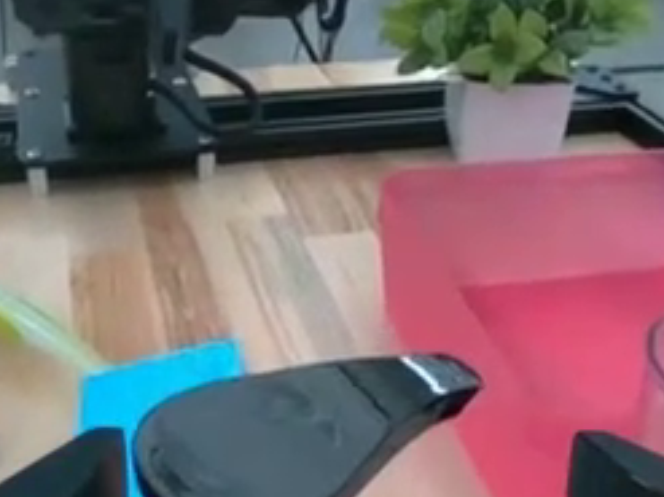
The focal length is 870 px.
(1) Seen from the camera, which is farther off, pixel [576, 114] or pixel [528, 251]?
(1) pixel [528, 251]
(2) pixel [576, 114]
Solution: 2
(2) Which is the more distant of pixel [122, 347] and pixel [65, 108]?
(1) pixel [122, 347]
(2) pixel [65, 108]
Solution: 2
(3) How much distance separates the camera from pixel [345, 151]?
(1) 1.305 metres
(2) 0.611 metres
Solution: 2
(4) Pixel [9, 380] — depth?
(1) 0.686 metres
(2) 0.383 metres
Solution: 2
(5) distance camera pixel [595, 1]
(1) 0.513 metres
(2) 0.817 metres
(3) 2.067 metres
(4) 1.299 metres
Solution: 1
